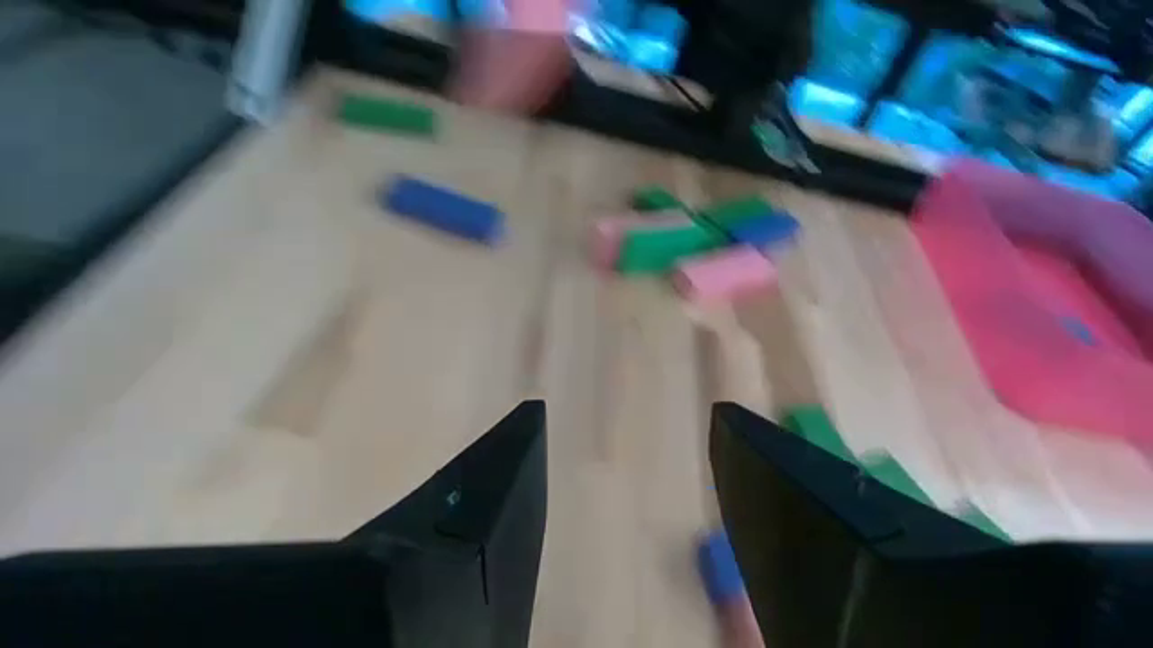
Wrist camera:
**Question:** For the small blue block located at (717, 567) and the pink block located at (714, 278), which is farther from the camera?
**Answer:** The pink block.

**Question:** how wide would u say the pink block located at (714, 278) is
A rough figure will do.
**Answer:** Around 3 cm.

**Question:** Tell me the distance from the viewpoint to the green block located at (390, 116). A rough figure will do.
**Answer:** Around 44 cm.

